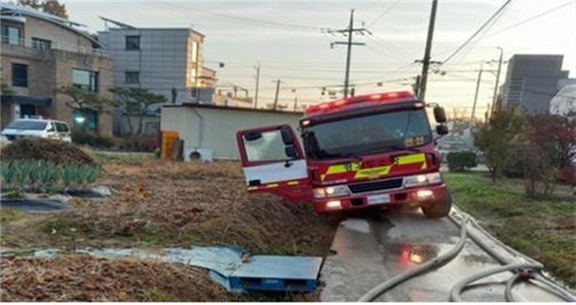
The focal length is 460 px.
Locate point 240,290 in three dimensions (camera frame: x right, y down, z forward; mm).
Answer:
(-437, 1276, 4250)

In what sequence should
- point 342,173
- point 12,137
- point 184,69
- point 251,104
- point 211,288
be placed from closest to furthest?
point 211,288 → point 342,173 → point 12,137 → point 184,69 → point 251,104

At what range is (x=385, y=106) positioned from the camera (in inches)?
296

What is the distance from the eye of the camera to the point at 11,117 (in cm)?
3244

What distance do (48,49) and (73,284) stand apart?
1393 inches

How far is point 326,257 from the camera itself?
19.1 feet

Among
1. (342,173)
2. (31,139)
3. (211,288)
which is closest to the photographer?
(211,288)

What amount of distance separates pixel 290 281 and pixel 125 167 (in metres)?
12.4

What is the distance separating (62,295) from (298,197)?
203 inches

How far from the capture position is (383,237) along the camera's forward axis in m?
6.99

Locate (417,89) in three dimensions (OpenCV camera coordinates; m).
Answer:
(6.20, -3.03, 22.03)

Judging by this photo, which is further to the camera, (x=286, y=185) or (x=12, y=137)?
(x=12, y=137)

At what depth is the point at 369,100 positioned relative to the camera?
782cm

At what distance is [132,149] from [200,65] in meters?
16.2

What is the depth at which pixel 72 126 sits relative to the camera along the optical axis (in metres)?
34.1

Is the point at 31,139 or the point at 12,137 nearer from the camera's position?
the point at 31,139

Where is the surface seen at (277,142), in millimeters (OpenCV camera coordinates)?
(-191, -183, 8531)

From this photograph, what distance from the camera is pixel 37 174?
8.61 metres

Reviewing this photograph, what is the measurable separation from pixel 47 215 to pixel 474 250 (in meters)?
6.13

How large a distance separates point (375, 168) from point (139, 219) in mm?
3550

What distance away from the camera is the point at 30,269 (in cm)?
371

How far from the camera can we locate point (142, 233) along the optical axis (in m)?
5.59

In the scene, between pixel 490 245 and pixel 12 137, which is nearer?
pixel 490 245
